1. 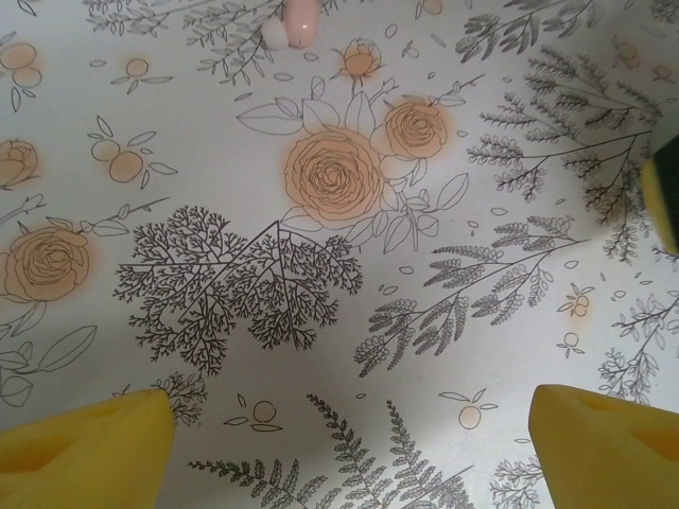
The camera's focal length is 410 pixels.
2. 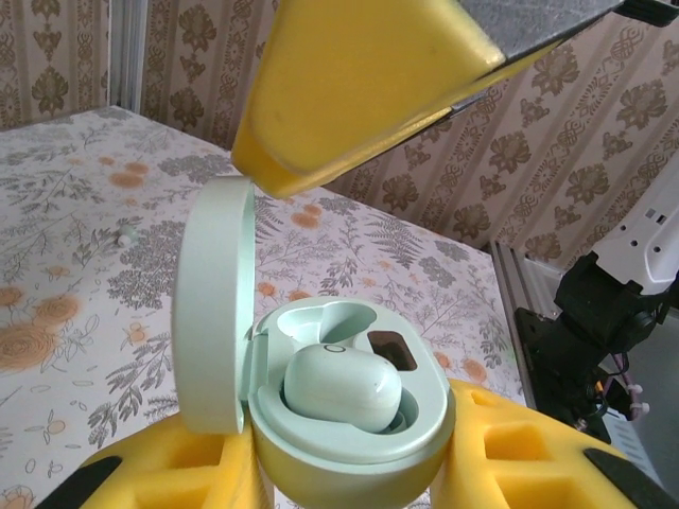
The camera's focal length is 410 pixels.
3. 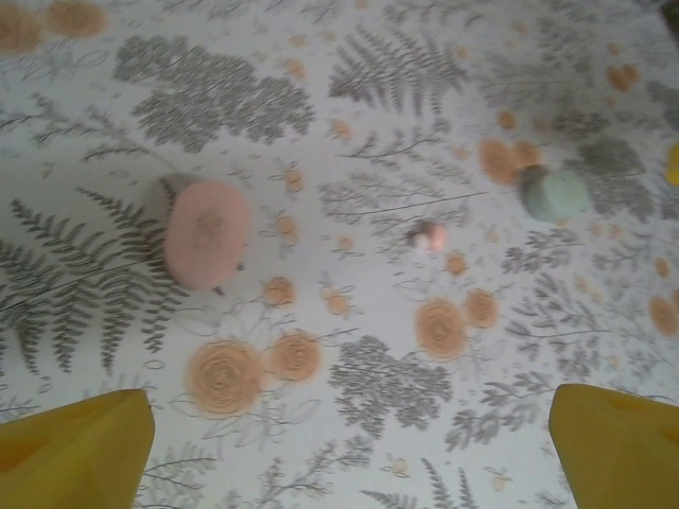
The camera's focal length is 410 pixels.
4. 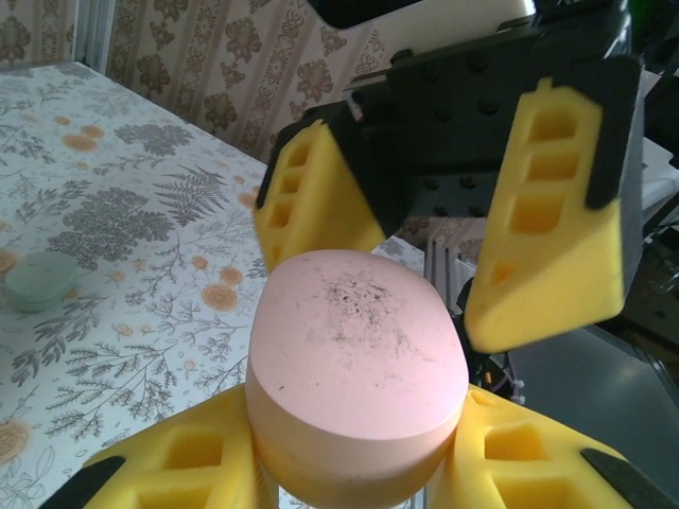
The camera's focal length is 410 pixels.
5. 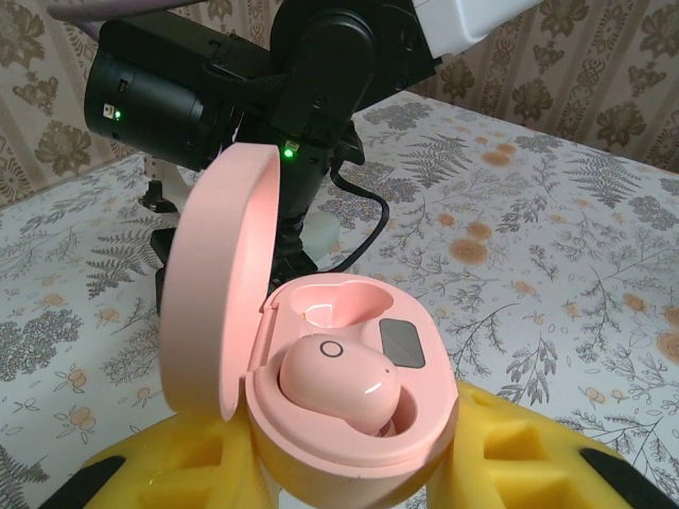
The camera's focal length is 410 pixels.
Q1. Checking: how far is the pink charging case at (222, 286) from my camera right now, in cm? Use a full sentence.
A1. The distance between the lens and the pink charging case at (222, 286) is 5.0 cm.

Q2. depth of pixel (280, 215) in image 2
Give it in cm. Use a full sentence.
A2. In camera coordinates, pixel (280, 215) in image 2 has a depth of 58.6 cm.

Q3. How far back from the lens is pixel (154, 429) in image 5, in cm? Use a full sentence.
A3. Pixel (154, 429) in image 5 sits 7.0 cm from the camera.

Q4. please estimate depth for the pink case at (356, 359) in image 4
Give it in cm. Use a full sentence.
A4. The distance from the camera to the pink case at (356, 359) in image 4 is 6.6 cm.

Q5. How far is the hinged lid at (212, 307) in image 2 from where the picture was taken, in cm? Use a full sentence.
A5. From the lens, the hinged lid at (212, 307) in image 2 is about 5.5 cm away.

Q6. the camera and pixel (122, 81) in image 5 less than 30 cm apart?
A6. Yes

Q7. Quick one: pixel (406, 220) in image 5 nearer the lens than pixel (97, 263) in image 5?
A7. No

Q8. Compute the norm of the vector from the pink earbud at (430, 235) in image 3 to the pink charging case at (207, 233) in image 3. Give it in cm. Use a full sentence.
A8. distance from the pink earbud at (430, 235) in image 3 to the pink charging case at (207, 233) in image 3 is roughly 15.6 cm

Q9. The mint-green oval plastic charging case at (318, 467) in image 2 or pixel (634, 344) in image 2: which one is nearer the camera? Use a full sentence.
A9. From the camera's viewpoint, the closer of the mint-green oval plastic charging case at (318, 467) in image 2 and pixel (634, 344) in image 2 is the mint-green oval plastic charging case at (318, 467) in image 2.

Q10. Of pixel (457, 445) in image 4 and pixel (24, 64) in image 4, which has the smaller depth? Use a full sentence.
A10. Between pixel (457, 445) in image 4 and pixel (24, 64) in image 4, the one more in the foreground is pixel (457, 445) in image 4.

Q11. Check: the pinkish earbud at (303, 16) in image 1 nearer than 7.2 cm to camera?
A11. No

